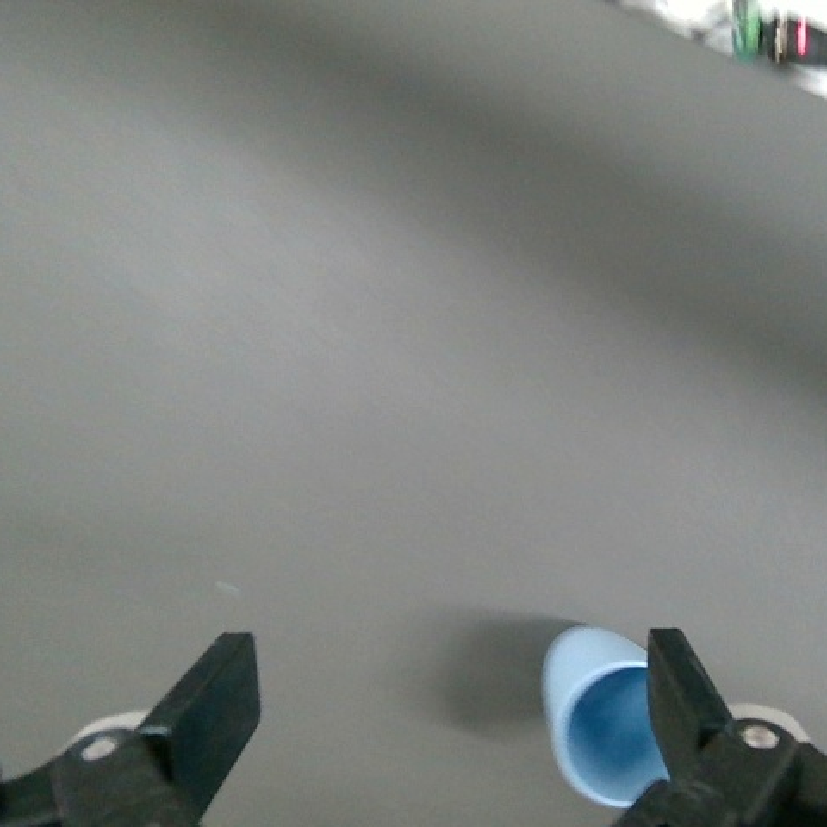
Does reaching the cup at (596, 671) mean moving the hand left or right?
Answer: Measured against the claw, the cup at (596, 671) lies right.
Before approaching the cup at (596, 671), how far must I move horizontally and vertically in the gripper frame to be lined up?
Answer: Aligning the claw with the cup at (596, 671) in gripper coordinates takes 6.1 centimetres to the right and 7.8 centimetres down.
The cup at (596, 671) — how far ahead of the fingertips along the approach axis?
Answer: The approach depth from the fingertips to the cup at (596, 671) is about 16.4 centimetres.
